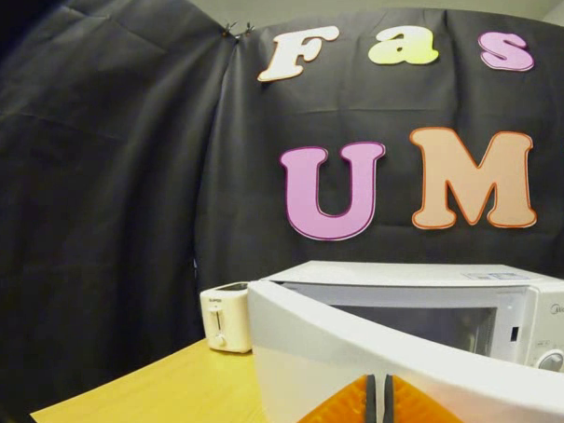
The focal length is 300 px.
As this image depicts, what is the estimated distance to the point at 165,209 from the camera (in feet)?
2.881

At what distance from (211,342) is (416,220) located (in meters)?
0.624

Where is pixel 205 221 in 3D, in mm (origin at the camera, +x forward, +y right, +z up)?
(971, -256, -30)

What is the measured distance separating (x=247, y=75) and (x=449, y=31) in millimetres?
763

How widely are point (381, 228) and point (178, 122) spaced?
2.487ft

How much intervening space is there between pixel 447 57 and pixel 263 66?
664 mm

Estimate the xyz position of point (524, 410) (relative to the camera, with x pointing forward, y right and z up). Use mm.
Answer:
(61, 88, -89)

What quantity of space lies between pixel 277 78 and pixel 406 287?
3.192 ft

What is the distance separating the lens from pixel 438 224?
25.85 inches

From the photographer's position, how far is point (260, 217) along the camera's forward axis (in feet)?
3.006

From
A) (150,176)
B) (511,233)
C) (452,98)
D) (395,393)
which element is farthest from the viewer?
(150,176)

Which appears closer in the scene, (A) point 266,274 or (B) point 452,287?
(B) point 452,287

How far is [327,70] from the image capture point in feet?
2.986

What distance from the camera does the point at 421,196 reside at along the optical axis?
2.252 ft

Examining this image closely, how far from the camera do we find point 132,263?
2.421 feet

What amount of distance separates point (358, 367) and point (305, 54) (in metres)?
1.137

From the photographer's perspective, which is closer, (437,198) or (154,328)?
(437,198)

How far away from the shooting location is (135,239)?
29.86 inches

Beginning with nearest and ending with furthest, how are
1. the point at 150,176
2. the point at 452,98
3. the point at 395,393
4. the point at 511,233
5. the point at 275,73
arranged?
the point at 395,393, the point at 511,233, the point at 452,98, the point at 150,176, the point at 275,73

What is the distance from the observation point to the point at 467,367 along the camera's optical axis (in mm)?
99

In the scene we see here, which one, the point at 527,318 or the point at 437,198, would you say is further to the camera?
the point at 437,198

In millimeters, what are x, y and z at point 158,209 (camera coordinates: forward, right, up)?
(848, -378, 19)

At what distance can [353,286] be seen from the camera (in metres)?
0.300
